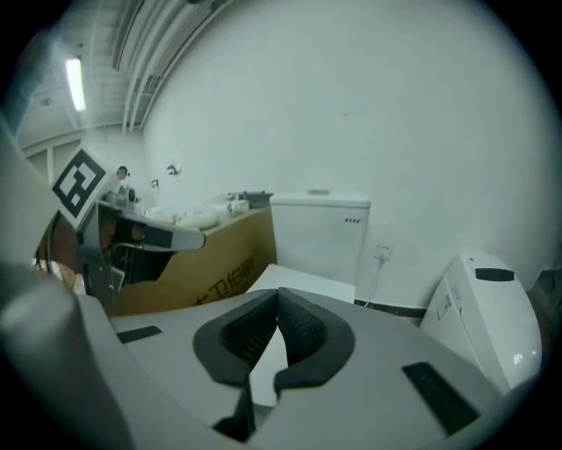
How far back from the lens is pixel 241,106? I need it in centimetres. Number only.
65.1
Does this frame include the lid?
Yes
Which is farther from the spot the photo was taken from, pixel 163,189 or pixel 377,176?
pixel 163,189
